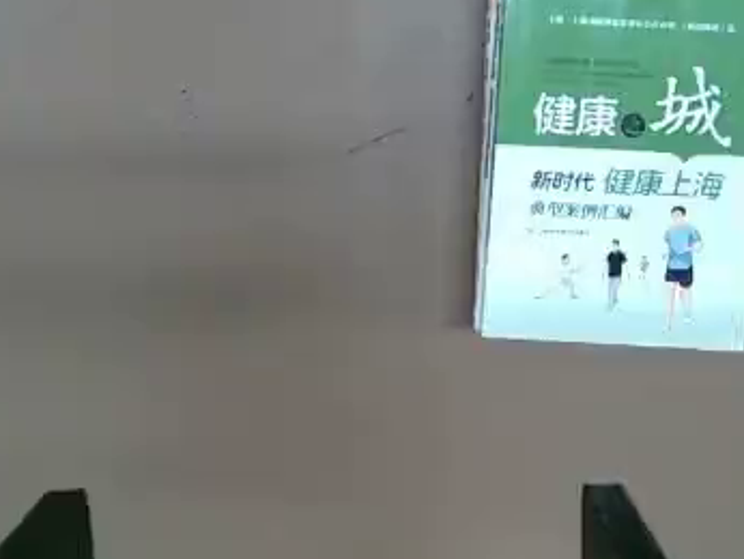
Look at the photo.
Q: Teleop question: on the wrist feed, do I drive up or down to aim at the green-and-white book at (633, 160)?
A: Up from the camera's view.
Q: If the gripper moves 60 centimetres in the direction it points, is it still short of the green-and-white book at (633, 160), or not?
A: No
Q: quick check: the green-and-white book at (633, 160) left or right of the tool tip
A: Easy: right.
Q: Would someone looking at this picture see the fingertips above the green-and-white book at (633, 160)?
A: No.
